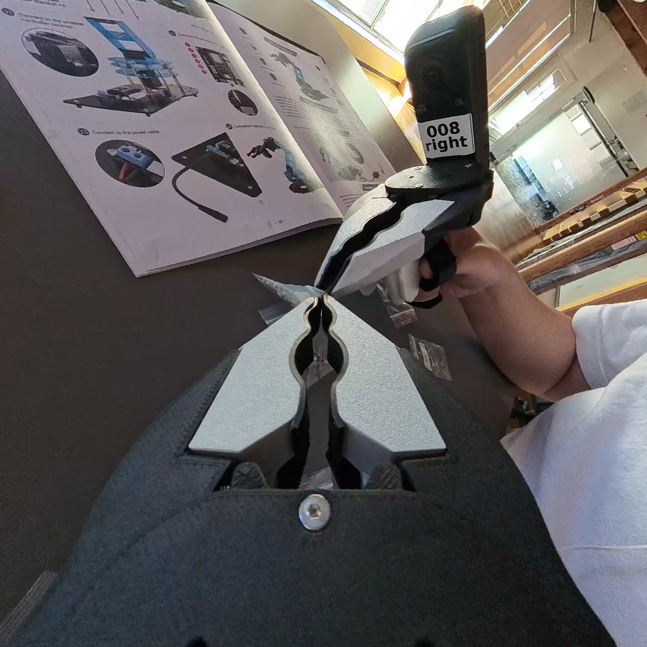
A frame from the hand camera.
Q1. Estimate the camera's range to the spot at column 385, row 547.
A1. Approximately 4.6 centimeters.

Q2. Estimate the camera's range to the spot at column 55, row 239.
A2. Approximately 13.3 centimeters.

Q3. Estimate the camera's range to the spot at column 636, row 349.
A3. Approximately 26.4 centimeters.

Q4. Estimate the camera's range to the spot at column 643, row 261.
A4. Approximately 389.9 centimeters.

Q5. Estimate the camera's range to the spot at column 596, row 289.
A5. Approximately 392.5 centimeters.

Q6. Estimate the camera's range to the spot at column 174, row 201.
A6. Approximately 17.6 centimeters.

